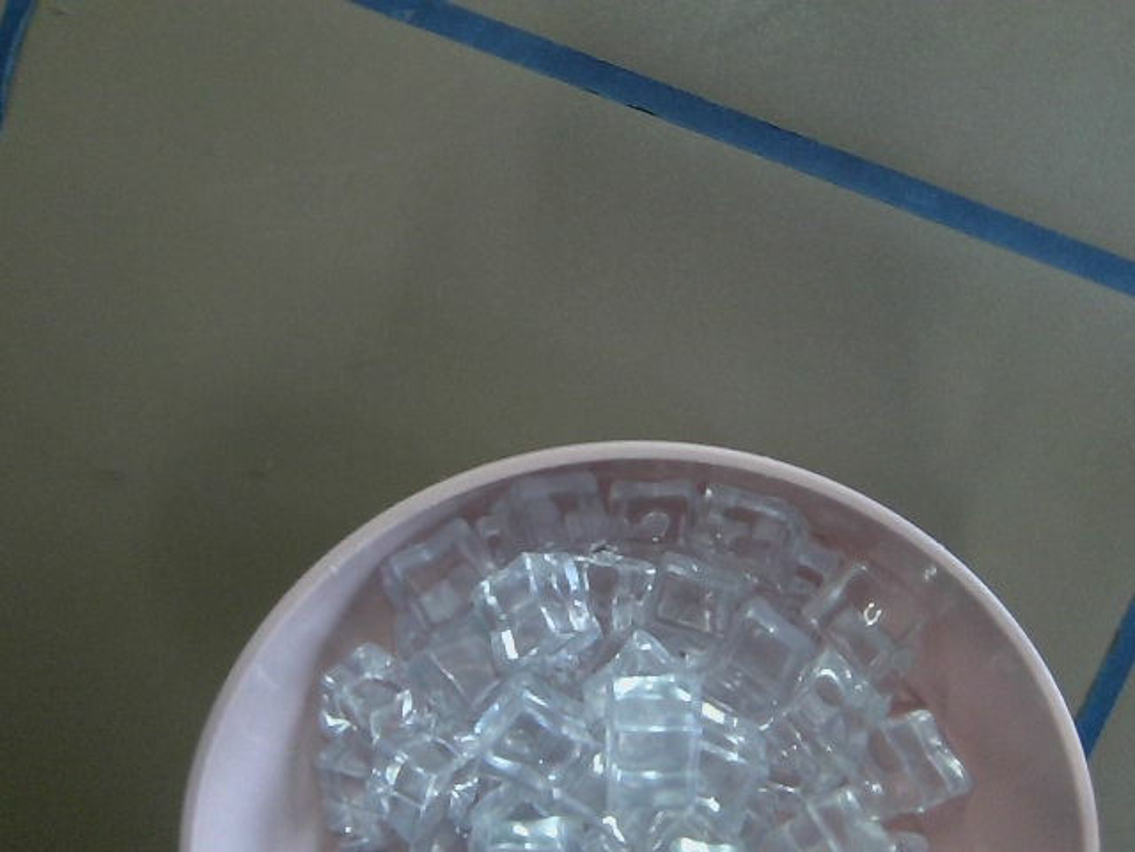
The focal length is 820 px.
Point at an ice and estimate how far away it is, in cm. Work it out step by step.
Position in the image: (912, 773)
Opposite edges: (887, 719), (926, 811)
Span in the image = √((926 − 887)² + (811 − 719)²) = 100 px
True span ≈ 2.7 cm
Depth = focal length × true span / span in the image = 820 × 2.7 / 100 = 22.1 cm
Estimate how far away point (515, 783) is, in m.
0.219
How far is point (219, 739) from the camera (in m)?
0.178
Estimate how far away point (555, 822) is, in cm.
21.8
